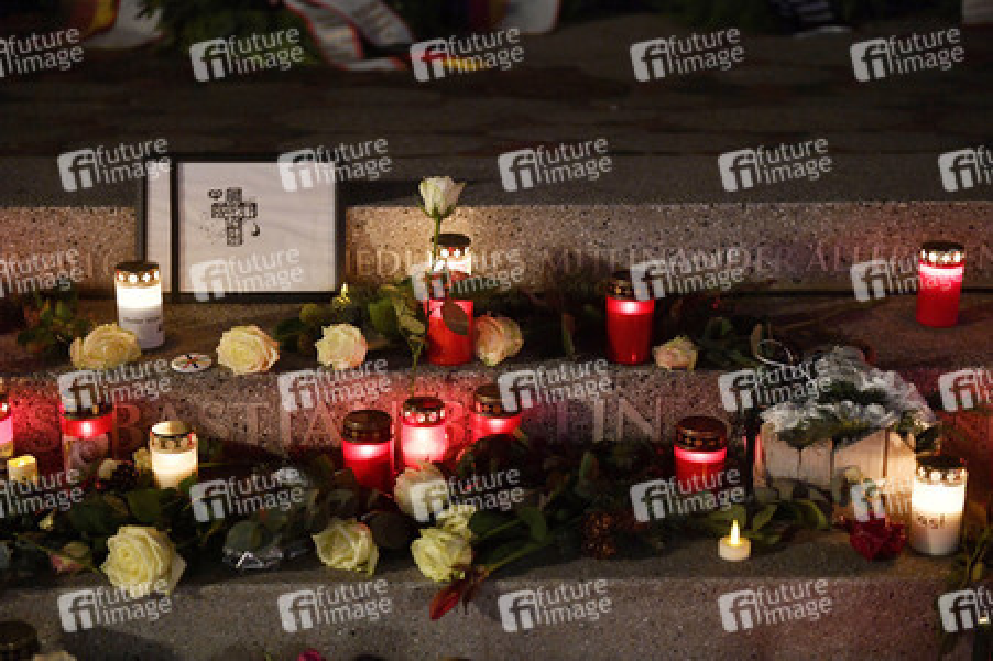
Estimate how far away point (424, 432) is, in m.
2.297
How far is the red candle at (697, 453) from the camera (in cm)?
225.4
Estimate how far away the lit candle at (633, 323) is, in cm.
225.9
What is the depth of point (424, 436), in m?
2.297
